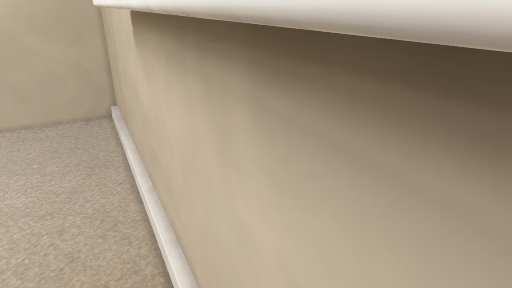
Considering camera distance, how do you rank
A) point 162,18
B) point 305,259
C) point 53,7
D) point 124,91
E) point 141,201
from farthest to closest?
point 53,7 > point 124,91 > point 141,201 > point 162,18 > point 305,259

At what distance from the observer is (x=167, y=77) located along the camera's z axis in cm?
82.3

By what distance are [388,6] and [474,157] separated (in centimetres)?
13.9

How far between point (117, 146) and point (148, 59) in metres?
1.220

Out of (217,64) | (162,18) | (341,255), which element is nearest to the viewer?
(341,255)

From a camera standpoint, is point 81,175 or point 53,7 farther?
point 53,7

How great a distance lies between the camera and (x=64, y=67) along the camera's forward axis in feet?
7.744

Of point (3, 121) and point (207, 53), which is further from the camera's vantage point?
point (3, 121)

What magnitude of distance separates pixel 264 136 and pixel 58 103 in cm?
246.3

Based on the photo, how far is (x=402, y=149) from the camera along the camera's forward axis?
222 mm

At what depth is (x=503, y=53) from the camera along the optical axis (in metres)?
0.160

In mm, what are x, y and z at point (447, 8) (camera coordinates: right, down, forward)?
(36, -25, 65)

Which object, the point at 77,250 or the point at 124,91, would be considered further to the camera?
the point at 124,91

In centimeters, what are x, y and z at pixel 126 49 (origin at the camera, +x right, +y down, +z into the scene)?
(-54.4, -39.7, 145.5)

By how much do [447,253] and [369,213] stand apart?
6.4cm

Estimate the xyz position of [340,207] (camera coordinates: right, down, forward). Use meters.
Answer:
(0.072, 0.054, 0.293)

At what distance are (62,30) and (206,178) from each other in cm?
216.4

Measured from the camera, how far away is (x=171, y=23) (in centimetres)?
70.0

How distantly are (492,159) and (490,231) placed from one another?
0.039m

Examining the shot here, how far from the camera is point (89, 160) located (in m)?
1.904

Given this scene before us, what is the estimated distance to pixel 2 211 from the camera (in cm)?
144.1

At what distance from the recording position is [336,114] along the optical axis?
10.89 inches

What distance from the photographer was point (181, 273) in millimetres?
980
